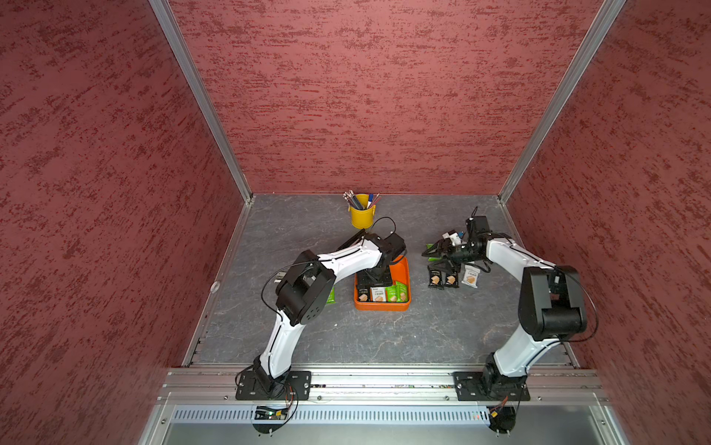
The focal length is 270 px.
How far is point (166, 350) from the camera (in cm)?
76.5
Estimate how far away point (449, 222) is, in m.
1.148
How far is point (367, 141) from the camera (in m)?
1.053
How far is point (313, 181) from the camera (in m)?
1.218
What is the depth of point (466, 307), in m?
0.913
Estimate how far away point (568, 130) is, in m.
0.892
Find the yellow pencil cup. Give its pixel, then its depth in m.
(361, 218), 1.074 m
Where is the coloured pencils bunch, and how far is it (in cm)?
(349, 196), 99.1 cm
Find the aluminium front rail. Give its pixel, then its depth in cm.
(583, 387), 77.0 cm
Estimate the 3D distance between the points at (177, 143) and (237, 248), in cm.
43.6
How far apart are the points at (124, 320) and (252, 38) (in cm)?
81.2
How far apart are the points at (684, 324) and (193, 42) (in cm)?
141.3
